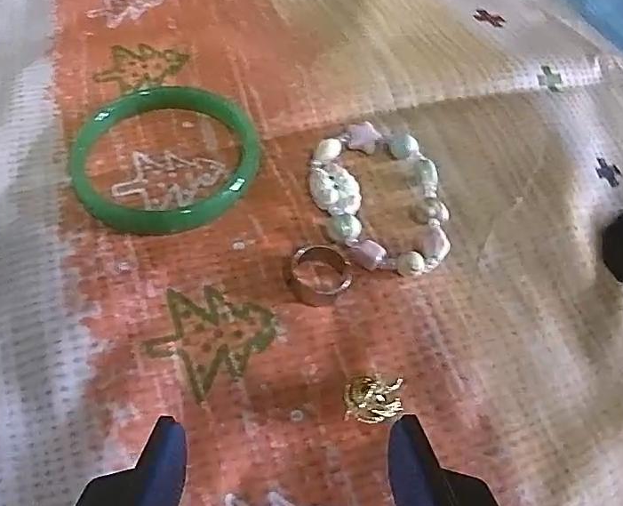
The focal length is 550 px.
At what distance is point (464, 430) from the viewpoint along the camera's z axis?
16.0 centimetres

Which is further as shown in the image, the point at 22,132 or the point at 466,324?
the point at 22,132

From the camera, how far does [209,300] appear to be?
176 millimetres

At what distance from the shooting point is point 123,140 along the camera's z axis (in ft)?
0.688

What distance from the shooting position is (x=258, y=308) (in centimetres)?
17.6

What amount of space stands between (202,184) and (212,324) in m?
0.058

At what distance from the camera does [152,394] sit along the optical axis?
0.509ft

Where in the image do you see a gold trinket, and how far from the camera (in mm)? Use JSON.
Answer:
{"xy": [373, 400], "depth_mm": 162}

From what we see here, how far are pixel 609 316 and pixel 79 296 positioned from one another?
19.4cm

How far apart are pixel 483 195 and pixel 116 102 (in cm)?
15.8

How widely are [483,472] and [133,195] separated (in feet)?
0.508

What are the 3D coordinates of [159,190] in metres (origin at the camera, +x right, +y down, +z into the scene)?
(-0.056, -0.024, 0.198)

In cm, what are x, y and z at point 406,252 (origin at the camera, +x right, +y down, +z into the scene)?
(3.4, -0.1, 19.3)

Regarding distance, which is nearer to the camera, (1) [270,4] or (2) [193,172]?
(2) [193,172]

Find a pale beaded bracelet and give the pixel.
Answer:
(381, 206)

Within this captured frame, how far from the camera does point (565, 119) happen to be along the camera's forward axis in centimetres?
24.2

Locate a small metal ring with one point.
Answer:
[322,274]

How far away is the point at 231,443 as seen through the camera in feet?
0.495

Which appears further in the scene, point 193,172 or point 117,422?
point 193,172

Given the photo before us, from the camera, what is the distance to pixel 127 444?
14.5 cm

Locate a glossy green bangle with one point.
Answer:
(163,158)
